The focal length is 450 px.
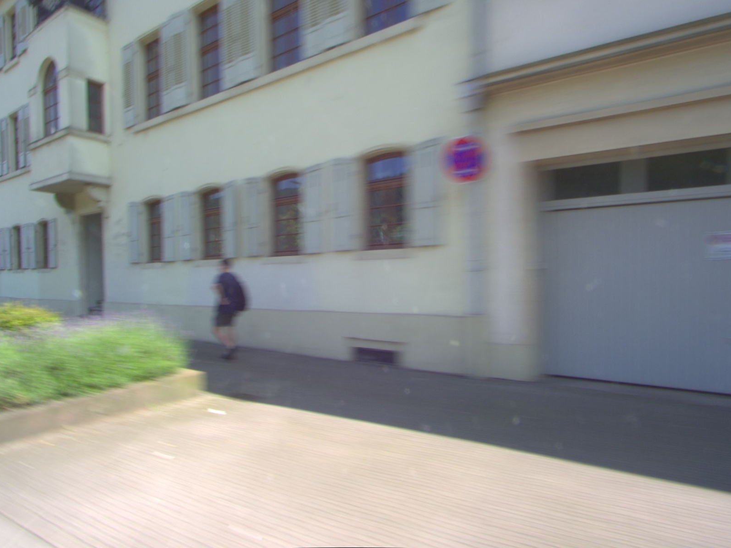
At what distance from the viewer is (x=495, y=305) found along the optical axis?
603 centimetres

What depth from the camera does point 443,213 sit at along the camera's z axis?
21.0 feet

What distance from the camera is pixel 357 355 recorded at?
24.1 ft

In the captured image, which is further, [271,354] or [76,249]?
[76,249]

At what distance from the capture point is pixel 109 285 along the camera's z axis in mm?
11855

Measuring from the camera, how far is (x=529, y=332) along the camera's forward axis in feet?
18.9

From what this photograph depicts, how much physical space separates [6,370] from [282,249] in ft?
16.9

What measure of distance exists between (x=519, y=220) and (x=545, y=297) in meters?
1.06

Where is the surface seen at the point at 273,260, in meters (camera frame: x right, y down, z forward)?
(-1.72, -0.23, 8.34)

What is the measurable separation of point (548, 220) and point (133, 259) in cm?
962

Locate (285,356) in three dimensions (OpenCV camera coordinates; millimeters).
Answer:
(-1407, 1405, 7820)

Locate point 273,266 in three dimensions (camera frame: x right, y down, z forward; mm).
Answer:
(-1716, -129, 8351)

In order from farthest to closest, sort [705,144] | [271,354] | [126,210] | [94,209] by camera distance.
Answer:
[94,209]
[126,210]
[271,354]
[705,144]

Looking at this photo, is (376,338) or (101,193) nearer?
(376,338)

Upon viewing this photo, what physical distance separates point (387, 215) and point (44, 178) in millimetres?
10274

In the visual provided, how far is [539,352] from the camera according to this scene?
5.93 metres

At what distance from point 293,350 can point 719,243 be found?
20.1 feet

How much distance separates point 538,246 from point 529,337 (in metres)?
1.17

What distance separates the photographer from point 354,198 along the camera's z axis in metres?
7.27

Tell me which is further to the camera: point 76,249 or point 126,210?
point 76,249

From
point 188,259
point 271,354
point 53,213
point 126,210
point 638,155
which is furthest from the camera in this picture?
point 53,213

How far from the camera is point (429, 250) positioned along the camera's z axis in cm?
654

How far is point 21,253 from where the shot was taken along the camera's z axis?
620 inches
